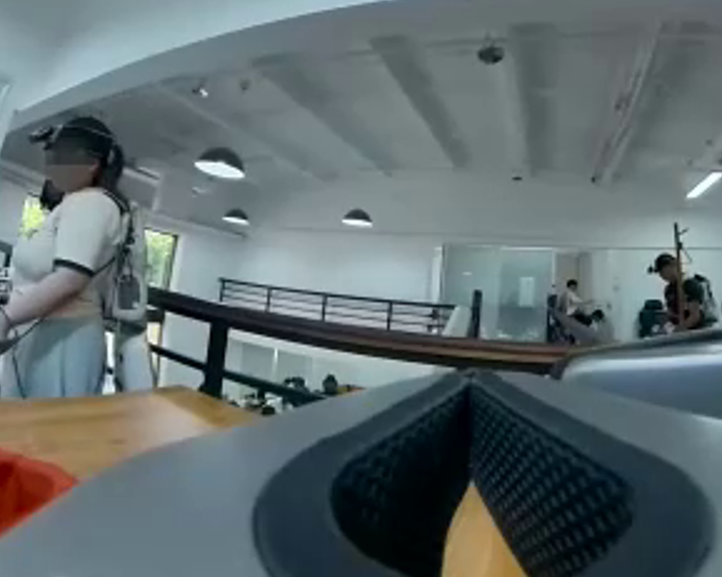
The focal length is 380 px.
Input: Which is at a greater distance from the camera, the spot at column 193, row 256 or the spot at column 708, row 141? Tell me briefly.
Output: That's the spot at column 193, row 256.
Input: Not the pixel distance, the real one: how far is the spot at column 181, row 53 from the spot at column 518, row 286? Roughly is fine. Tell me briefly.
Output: ~5.5 meters
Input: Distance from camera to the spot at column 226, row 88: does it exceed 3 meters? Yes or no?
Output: Yes
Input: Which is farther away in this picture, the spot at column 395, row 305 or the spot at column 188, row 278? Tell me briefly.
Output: The spot at column 188, row 278 is farther.
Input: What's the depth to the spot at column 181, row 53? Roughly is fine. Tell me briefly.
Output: 1.7 meters from the camera.
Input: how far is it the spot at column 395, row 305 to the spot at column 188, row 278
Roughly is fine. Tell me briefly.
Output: Just about 4.2 meters.
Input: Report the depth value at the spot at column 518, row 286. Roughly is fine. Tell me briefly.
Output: 5.8 meters.
